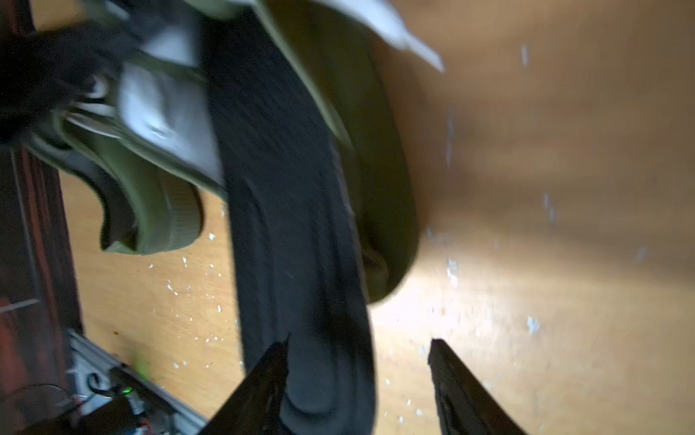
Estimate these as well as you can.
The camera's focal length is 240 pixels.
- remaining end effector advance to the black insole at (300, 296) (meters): 0.019
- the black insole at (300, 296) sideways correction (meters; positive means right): -0.023
